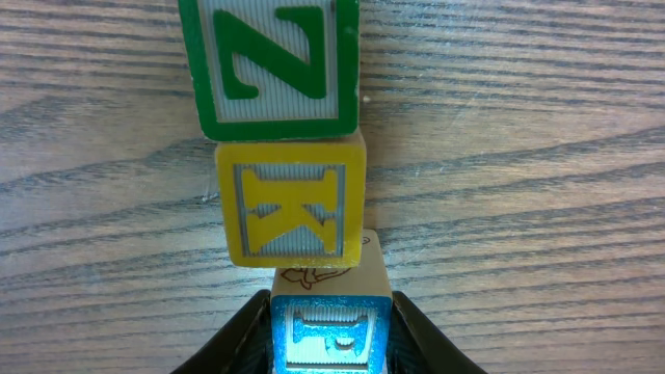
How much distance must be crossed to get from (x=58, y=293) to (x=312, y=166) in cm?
11.3

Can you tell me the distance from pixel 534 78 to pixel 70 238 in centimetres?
14.8

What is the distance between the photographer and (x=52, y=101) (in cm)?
9.1

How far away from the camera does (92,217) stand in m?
0.105

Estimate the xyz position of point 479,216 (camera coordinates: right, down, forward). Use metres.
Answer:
(0.048, 0.010, 0.108)

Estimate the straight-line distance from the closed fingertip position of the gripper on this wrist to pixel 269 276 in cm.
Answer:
3.0

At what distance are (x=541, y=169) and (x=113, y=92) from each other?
12.4 centimetres

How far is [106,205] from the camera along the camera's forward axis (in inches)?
4.09

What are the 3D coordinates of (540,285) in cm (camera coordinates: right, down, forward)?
(7.6, 3.6, 12.0)

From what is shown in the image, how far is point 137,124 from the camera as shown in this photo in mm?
94

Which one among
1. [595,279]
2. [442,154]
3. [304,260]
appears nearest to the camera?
[304,260]

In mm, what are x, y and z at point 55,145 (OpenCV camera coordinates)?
(-79, -11, 96)

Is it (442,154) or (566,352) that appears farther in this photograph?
(566,352)

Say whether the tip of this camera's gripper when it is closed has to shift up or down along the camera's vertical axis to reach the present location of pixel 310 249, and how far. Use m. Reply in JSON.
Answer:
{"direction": "up", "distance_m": 0.020}

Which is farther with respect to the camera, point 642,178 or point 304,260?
point 642,178

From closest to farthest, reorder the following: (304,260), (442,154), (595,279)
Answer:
(304,260)
(442,154)
(595,279)

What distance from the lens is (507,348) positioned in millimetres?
132

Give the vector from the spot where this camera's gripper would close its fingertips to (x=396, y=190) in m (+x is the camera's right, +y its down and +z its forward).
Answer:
(0.021, -0.033, 0.008)

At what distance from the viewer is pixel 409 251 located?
0.113 m

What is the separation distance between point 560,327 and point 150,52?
0.547 ft

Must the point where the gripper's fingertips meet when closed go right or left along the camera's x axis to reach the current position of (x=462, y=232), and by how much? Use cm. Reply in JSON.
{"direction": "right", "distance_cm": 4.4}

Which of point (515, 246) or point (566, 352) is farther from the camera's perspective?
point (566, 352)

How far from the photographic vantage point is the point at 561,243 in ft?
0.369

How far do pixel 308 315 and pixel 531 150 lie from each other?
0.079 m

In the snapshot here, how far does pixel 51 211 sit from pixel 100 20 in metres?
0.062

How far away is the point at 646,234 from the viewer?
11.1 centimetres

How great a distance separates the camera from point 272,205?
71 mm
